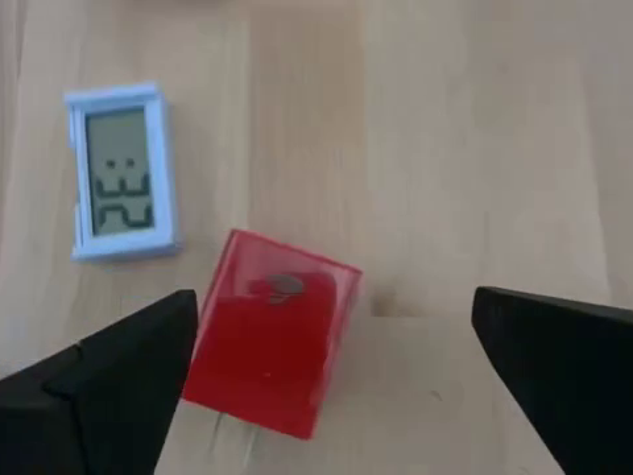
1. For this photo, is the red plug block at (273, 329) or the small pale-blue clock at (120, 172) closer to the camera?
The red plug block.
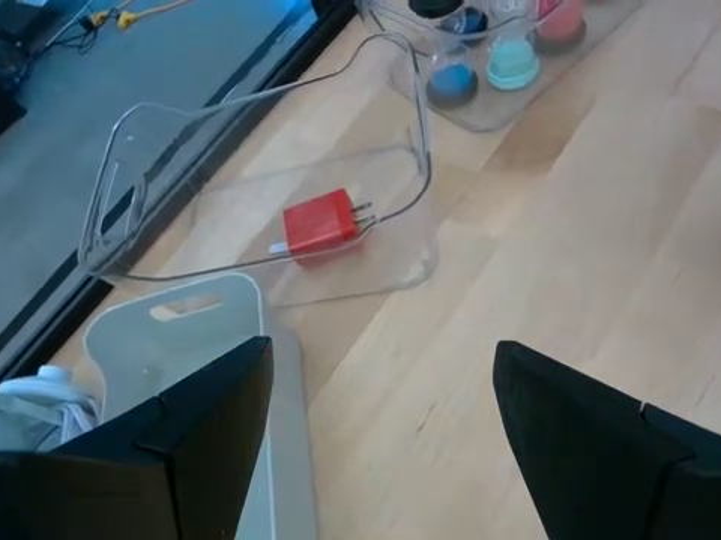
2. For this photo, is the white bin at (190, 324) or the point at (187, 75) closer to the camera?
The white bin at (190, 324).
